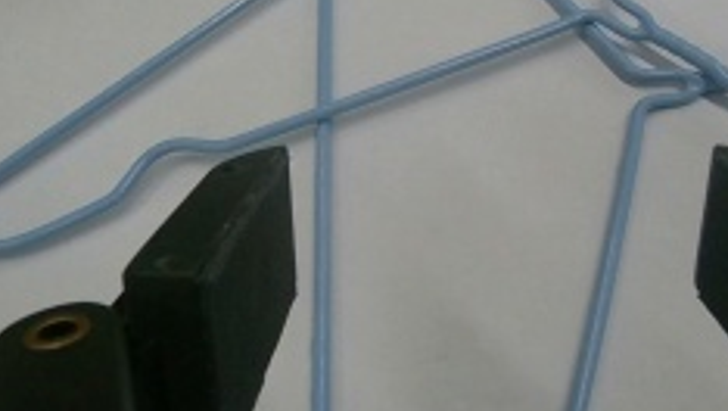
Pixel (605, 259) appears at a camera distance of 18.2 cm.
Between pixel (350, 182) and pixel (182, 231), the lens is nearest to pixel (182, 231).
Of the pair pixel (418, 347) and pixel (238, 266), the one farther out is pixel (418, 347).
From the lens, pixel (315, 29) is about 24.6 cm away.
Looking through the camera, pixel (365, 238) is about 20.0 cm away.
